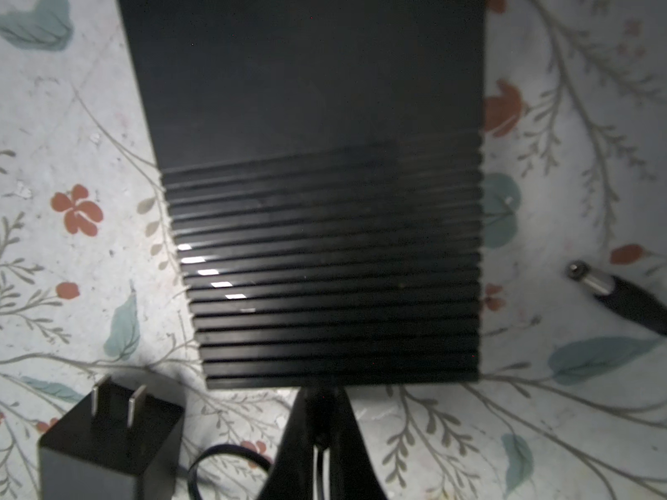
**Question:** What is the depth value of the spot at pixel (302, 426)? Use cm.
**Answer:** 7 cm.

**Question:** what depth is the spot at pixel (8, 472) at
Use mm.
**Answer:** 126 mm.

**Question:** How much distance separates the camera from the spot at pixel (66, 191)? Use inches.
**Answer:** 3 in.

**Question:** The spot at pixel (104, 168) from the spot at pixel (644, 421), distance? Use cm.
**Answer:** 19 cm.

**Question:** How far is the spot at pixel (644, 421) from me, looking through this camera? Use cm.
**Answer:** 10 cm.

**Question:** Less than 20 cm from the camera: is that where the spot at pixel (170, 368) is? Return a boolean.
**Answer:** True

